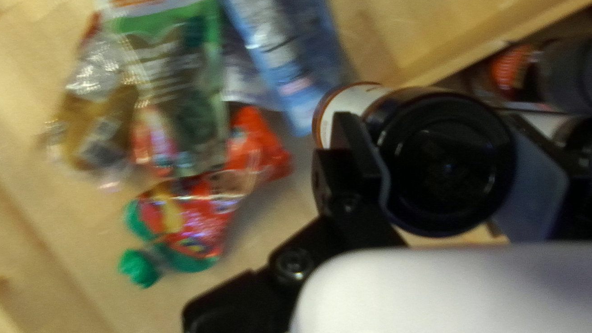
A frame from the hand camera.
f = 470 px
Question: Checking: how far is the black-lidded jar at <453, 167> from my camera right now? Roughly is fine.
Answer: approximately 144 mm

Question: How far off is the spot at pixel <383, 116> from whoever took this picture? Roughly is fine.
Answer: approximately 146 mm

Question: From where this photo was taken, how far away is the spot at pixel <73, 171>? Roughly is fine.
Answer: approximately 288 mm

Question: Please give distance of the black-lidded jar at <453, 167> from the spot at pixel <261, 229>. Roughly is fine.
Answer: approximately 229 mm

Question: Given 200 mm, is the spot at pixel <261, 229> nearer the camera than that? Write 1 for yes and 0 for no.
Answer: 0

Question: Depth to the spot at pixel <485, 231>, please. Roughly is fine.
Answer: approximately 341 mm

